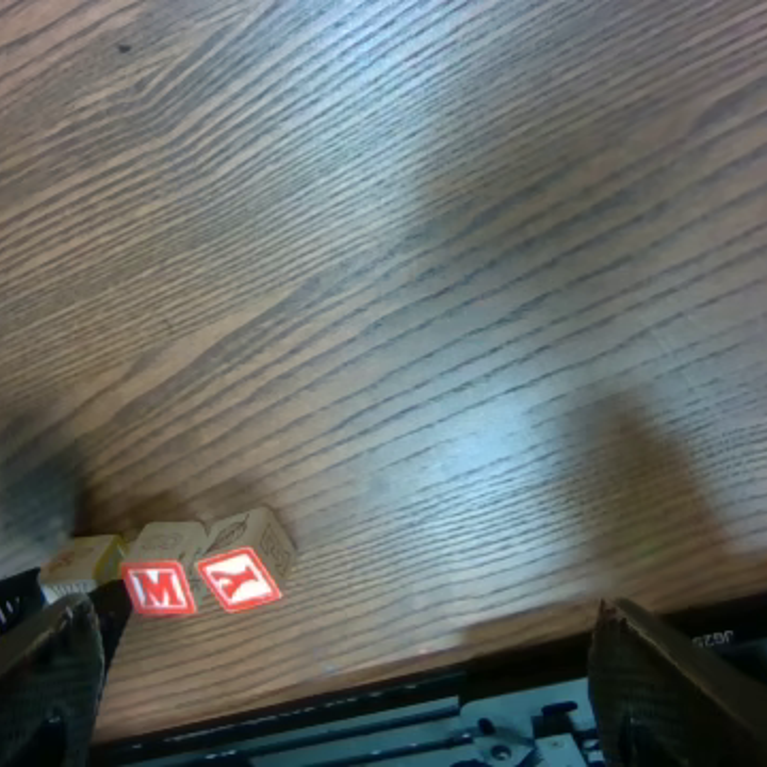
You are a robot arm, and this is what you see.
Question: How wide must the gripper open to fit around the pale block near <246, 557>?
Answer: 42 millimeters

